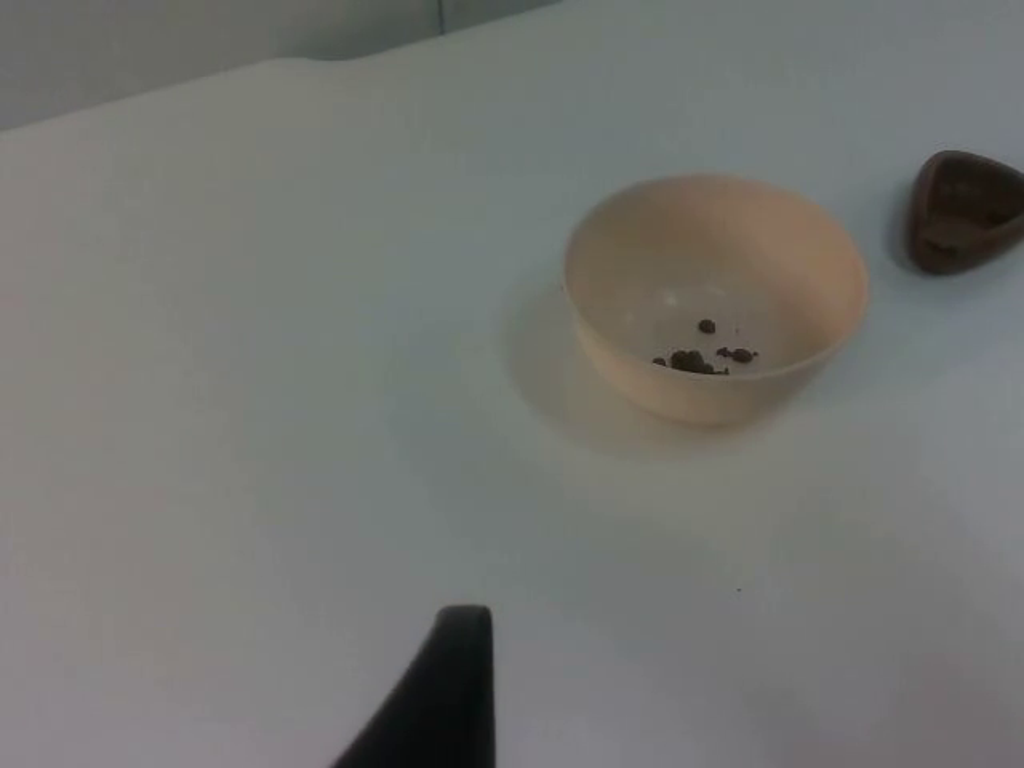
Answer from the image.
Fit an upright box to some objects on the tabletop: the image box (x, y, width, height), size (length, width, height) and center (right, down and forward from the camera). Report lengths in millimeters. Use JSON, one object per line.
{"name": "beige plastic bowl", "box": [565, 176, 304, 250], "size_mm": [140, 138, 67], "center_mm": [97, -33, 501]}

